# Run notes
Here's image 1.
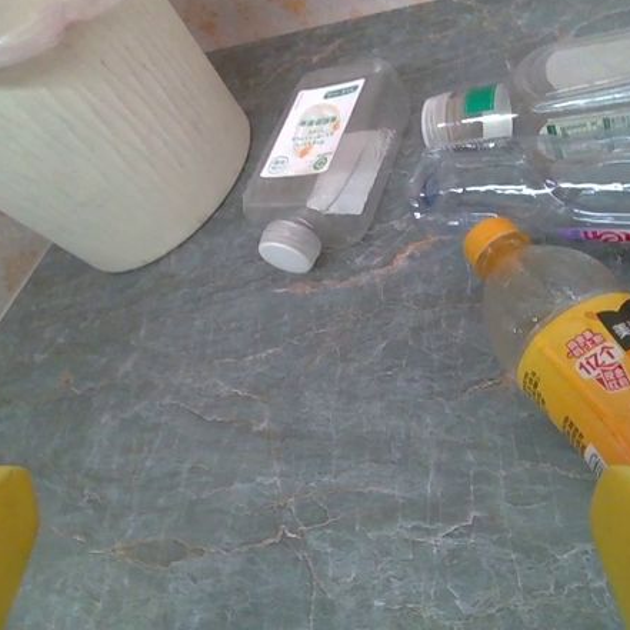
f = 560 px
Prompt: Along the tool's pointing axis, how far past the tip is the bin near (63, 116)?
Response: ~330 mm

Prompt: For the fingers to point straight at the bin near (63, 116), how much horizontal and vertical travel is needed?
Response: 173 mm to the left, 7 mm up

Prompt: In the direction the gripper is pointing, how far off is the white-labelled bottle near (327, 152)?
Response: ~312 mm

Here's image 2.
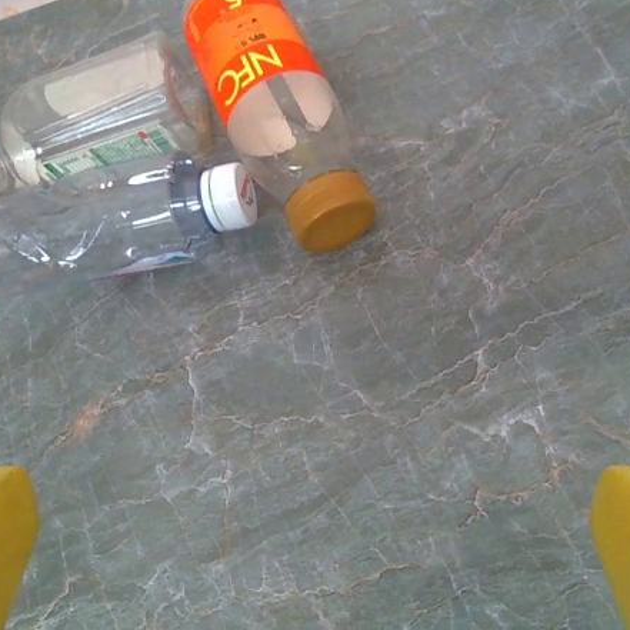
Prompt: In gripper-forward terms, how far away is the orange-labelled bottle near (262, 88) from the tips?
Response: ~206 mm

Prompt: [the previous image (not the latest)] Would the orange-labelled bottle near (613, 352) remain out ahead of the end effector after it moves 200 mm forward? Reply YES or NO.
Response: NO

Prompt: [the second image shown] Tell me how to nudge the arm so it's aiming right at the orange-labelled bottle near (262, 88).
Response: 24 mm to the left, 40 mm up

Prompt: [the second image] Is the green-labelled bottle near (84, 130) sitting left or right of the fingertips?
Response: left

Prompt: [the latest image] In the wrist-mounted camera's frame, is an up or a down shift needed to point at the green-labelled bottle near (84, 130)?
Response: up

